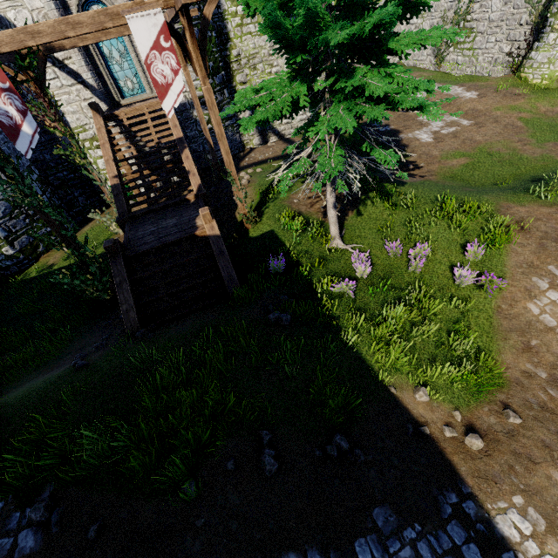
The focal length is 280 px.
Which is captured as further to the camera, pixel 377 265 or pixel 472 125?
pixel 472 125

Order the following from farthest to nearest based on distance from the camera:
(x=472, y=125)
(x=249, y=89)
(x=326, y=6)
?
(x=472, y=125) > (x=249, y=89) > (x=326, y=6)

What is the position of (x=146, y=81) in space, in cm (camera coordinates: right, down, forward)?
(-695, -1032, 1459)

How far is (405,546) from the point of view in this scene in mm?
4176

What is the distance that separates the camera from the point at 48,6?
11.8 meters

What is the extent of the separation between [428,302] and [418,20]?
3105 centimetres

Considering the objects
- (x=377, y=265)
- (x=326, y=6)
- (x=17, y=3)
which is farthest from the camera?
(x=17, y=3)

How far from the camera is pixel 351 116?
5.74 metres

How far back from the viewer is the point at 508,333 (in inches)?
272

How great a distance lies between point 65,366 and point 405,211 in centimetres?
1172

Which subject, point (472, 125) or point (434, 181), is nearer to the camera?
point (434, 181)

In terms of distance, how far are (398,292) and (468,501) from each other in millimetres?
4731

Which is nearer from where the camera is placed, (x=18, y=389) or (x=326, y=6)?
(x=326, y=6)

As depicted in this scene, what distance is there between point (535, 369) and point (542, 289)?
2.30 metres

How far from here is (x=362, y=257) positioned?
8812 millimetres

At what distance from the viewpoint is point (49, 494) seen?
4.09 meters

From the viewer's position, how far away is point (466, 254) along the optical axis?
8.30 m

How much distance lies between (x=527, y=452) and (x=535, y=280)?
458cm

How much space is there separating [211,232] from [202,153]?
1141 cm

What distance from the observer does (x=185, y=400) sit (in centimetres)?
520

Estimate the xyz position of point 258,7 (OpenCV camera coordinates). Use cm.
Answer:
(-44, -587, 604)

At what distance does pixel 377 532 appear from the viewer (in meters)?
4.24

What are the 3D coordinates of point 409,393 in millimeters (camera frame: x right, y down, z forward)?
(2758, 2425, 5902)
